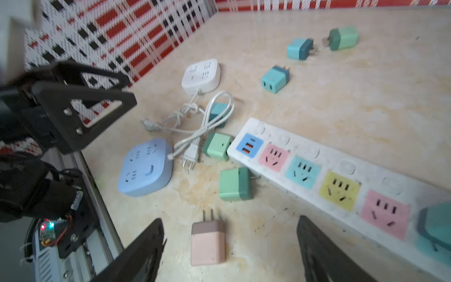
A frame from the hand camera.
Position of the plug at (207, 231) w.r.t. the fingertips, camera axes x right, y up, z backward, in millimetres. (-26, -64, -111)
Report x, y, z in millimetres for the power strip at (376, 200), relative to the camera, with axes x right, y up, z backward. (158, -63, -168)
